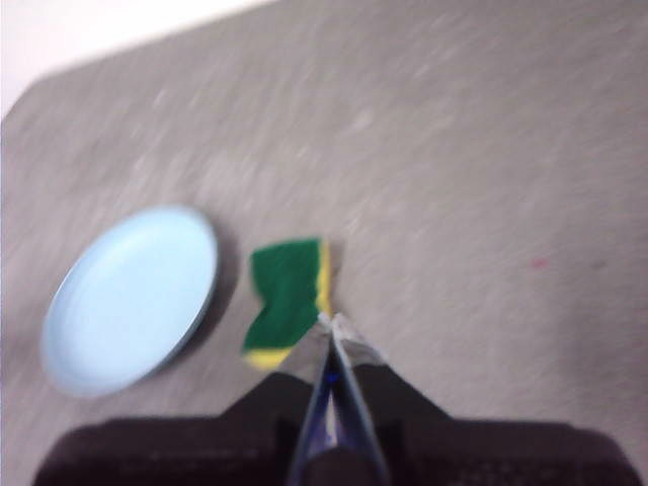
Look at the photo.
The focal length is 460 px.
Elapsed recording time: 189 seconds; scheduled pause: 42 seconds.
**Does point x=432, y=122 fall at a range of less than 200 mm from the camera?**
Nope.

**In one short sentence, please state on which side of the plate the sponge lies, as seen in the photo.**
The sponge lies to the right of the plate.

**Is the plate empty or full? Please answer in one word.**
Empty

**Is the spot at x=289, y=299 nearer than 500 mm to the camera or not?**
Yep.

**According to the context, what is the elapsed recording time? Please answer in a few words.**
189 seconds

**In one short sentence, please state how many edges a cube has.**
A cube has twelve edges.

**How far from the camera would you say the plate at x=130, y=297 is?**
~467 mm.

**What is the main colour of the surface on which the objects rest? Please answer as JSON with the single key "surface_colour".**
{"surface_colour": "grey"}

